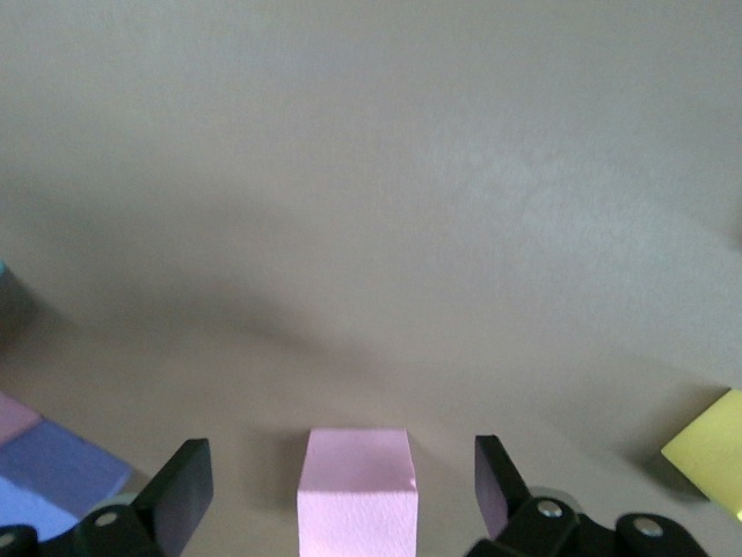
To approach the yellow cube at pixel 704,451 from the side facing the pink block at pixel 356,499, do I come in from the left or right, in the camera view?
left
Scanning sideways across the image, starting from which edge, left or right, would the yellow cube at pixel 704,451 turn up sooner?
right
